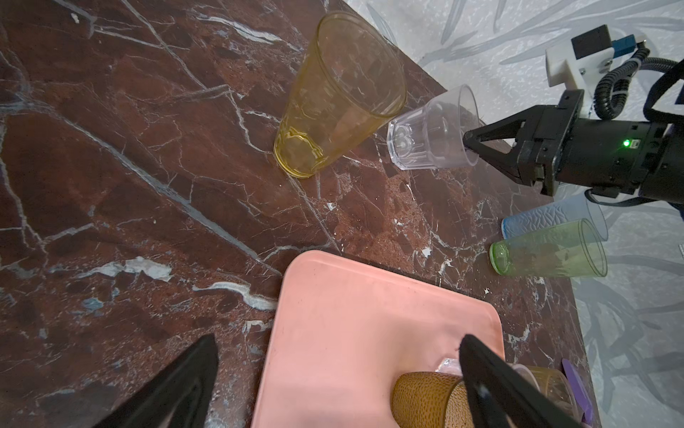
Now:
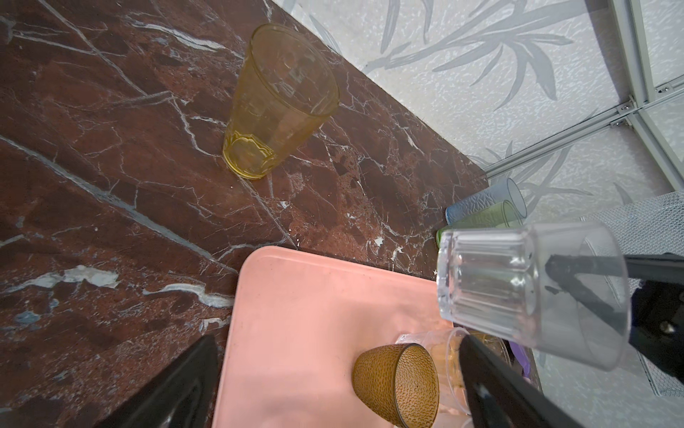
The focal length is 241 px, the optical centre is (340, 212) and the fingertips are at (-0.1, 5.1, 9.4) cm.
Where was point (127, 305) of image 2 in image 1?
[178, 300]
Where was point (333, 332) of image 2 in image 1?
[373, 348]
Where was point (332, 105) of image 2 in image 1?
[398, 104]
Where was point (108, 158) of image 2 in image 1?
[168, 151]
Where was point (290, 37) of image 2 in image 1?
[356, 27]
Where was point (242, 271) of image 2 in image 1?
[286, 274]
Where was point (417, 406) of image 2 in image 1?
out of view
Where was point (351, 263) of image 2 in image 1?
[396, 275]
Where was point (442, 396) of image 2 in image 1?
out of view
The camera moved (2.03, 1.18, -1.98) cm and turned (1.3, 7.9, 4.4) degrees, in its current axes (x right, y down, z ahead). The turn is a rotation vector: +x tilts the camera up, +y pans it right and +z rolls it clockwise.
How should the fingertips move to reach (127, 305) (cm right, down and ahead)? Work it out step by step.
Same point in image 1: (178, 300)
Lens distortion: small
With the camera's turn undone = (178, 300) rotated by (-1.3, -7.9, -4.4) degrees = (131, 332)
Shift in y = 332 - 305 = 27 px
Pixels from centre = 332 - 212 = 120 px
Depth = (focal length × move down - pixels from centre × move ahead) / shift = (241 × 1.18 - 120 × (-1.98)) / 27 = (284.38 - (-237.6)) / 27 = 521.98 / 27 = 19.3 cm
Right of the camera ≈ -17.2 cm
Down from the camera ≈ 7.0 cm
Offset = (right, down, depth) - fingertips = (-17.2, 7.0, 19.3) - (-0.1, 5.1, 9.4) = (-17.1, 1.9, 9.9) cm
Between the fingers? no
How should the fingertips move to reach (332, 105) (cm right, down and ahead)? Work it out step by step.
Same point in image 1: (398, 104)
Lens distortion: small
With the camera's turn undone = (398, 104) rotated by (-1.3, -7.9, -4.4) degrees = (355, 110)
Shift in x = 355 - 332 = 23 px
Pixels from centre = 355 - 340 = 15 px
Depth = (focal length × move right - pixels from centre × move ahead) / shift = (241 × 2.03 - 15 × (-1.98)) / 23 = (489.23 - (-29.7)) / 23 = 518.93 / 23 = 22.6 cm
Right of the camera ≈ -0.8 cm
Down from the camera ≈ -9.4 cm
Offset = (right, down, depth) - fingertips = (-0.8, -9.4, 22.6) - (-0.1, 5.1, 9.4) = (-0.7, -14.5, 13.2) cm
Between the fingers? no
